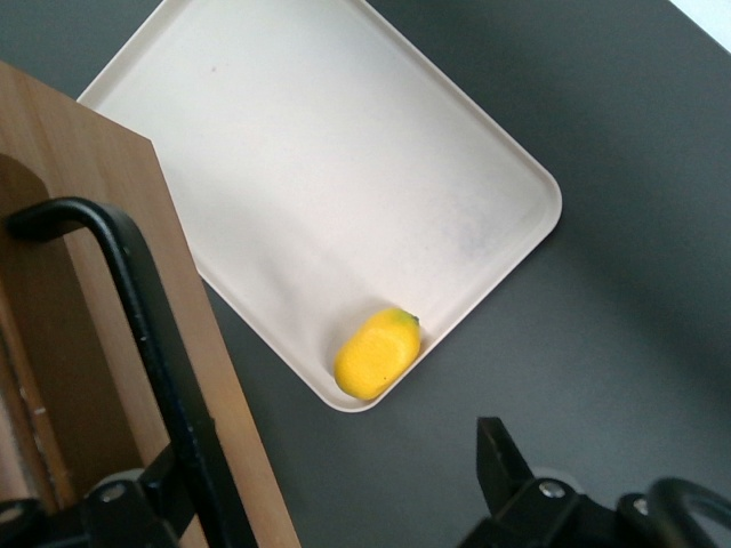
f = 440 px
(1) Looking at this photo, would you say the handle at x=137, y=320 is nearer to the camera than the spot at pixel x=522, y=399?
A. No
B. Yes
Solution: B.
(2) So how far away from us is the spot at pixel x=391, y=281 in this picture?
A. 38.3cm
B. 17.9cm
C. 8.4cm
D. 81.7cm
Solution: A.
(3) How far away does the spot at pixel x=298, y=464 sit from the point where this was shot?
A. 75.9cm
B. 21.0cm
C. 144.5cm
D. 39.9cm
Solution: D.
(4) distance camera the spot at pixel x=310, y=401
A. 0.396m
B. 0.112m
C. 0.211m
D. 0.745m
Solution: A.
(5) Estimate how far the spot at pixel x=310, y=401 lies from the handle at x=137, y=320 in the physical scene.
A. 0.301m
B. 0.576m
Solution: A.
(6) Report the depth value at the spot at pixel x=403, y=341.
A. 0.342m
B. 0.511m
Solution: A.
